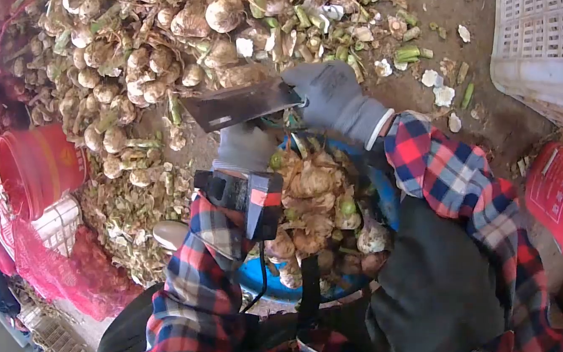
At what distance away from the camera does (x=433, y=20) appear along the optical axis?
0.381 meters

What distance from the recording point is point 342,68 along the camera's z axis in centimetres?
26.7

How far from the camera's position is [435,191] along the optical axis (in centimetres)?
25.0

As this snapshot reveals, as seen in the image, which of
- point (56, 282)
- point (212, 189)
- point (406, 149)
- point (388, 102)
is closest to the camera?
point (406, 149)

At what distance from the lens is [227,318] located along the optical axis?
0.257 m

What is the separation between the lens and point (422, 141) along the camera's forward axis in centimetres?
23.8

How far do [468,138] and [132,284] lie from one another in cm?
104.5

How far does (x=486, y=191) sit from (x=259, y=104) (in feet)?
0.821

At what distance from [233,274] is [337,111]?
21.3cm

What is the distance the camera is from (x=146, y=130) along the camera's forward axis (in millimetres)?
560

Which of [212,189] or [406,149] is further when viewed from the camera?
[212,189]

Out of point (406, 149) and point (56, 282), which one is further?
point (56, 282)

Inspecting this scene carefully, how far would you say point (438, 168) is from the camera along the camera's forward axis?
0.239 meters

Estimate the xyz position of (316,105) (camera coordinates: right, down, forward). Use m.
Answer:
(0.039, -0.078, 0.279)

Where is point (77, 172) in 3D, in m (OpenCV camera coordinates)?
(-0.617, 0.005, 0.608)

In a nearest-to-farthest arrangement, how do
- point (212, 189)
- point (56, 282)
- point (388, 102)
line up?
point (212, 189)
point (388, 102)
point (56, 282)

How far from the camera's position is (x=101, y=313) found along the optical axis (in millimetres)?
669

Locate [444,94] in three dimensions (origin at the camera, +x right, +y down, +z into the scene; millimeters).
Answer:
(326, -153, 421)

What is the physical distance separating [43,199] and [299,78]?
68.6cm

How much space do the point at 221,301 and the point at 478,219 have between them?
275mm

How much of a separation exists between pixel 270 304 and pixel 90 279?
2.068 ft

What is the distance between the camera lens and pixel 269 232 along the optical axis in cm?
25.9
